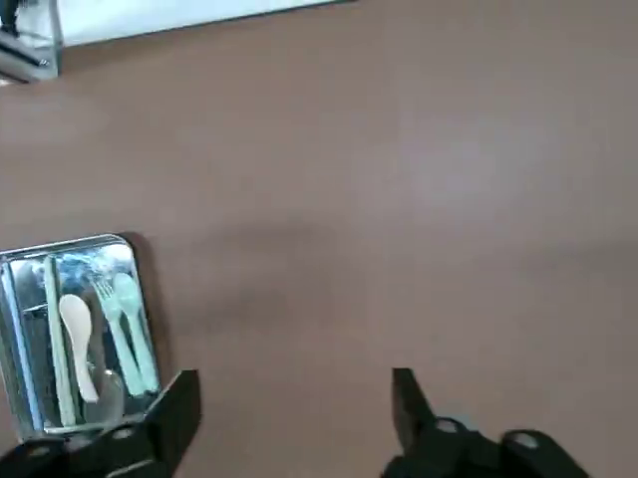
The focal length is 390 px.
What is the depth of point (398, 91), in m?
0.459
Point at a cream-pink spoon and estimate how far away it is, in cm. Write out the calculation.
Location: (74, 309)
Edges: (70, 294), (97, 401)
Size in pixels = √((97 - 70)² + (401 - 294)²) = 110 px
Real size ≈ 14.8 cm
Distance from the camera = focal length · real size / size in pixels = 390 · 14.8 / 110 = 52.5 cm
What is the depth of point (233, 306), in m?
0.500
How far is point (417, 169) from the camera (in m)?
0.466
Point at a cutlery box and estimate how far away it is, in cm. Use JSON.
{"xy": [38, 356], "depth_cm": 52.3}
